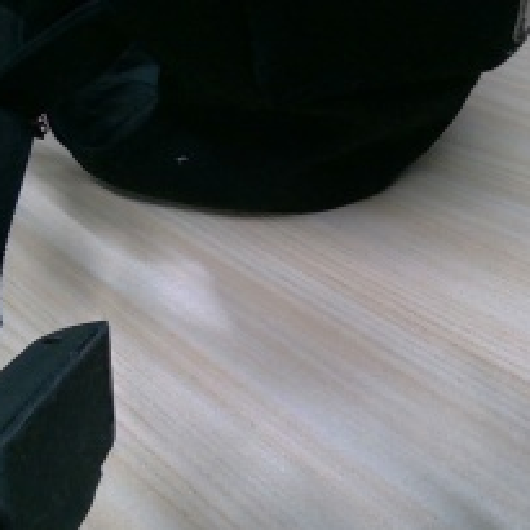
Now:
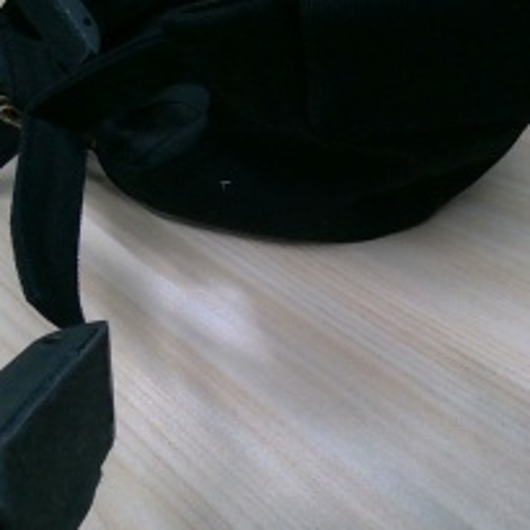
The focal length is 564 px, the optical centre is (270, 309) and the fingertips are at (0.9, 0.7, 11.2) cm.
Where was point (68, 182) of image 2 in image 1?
[7, 167]
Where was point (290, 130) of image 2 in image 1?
[241, 96]
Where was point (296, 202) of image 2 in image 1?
[254, 173]
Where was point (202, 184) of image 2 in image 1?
[159, 160]
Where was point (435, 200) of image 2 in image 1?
[391, 168]
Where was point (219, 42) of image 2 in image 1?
[163, 5]
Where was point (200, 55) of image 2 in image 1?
[145, 20]
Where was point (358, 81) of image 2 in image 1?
[299, 40]
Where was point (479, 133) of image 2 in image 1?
[425, 91]
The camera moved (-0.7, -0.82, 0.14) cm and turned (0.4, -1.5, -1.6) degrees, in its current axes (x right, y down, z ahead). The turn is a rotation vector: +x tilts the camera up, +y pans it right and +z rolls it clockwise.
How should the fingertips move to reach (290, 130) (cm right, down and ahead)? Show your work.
Same point in image 1: (241, 96)
Lens distortion: small
Corrected for the turn = (241, 96) rotated by (-0.4, 1.5, 1.6) degrees = (262, 100)
Disparity in y = 100 − 130 = -30 px
Pixels from centre = 100 − 309 = -209 px
Depth = (focal length × move down − pixels from centre × move ahead) / disparity = (564 × (-0.82) − (-209) × 0.14) / (-30) = (-462.48 − (-29.26)) / (-30) = -433.22 / (-30) = 14.4 cm
Right of the camera = (x − centre x) × depth / focal length = (290 − 270) × 14.4 / 564 = 0.5 cm
Down from the camera = (y − centre y) × depth / focal length = (130 − 309) × 14.4 / 564 = -4.6 cm
Offset = (right, down, depth) − fingertips = (0.5, -4.6, 14.4) − (0.9, 0.7, 11.2) = (-0.4, -5.3, 3.2) cm
If I closed now, would that point be between the fingertips? no
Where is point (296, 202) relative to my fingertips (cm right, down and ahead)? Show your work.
Same point in image 1: (254, 173)
Lens distortion: small
Corrected for the turn = (254, 173) rotated by (-0.4, 1.5, 1.6) degrees = (273, 177)
Disparity in y = 177 − 202 = -25 px
Pixels from centre = 177 − 309 = -132 px
Depth = (focal length × move down − pixels from centre × move ahead) / disparity = (564 × (-0.82) − (-132) × 0.14) / (-25) = (-462.48 − (-18.48)) / (-25) = -444 / (-25) = 17.8 cm
Right of the camera = (x − centre x) × depth / focal length = (296 − 270) × 17.8 / 564 = 0.8 cm
Down from the camera = (y − centre y) × depth / focal length = (202 − 309) × 17.8 / 564 = -3.4 cm
Offset = (right, down, depth) − fingertips = (0.8, -3.4, 17.8) − (0.9, 0.7, 11.2) = (-0.1, -4.1, 6.6) cm
If I closed now, would that point be between the fingertips? no
